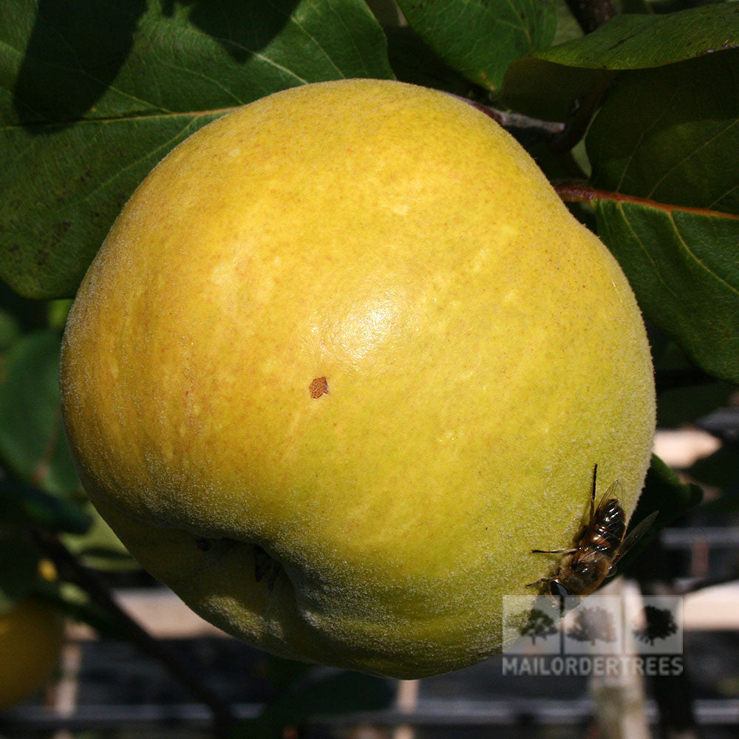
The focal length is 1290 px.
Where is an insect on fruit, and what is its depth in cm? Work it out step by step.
Location: (595, 547)
Edge pixels: (556, 597), (620, 483)
Span in pixels = sqrt((620 - 556)**2 + (597 - 483)**2) = 131 px
Real span ~ 1.6 cm
Distance = focal length * real span / span in pixels = 1290 * 1.6 / 131 = 15.8 cm
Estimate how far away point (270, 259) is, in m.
0.147
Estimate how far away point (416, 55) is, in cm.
18.8
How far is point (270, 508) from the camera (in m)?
0.149
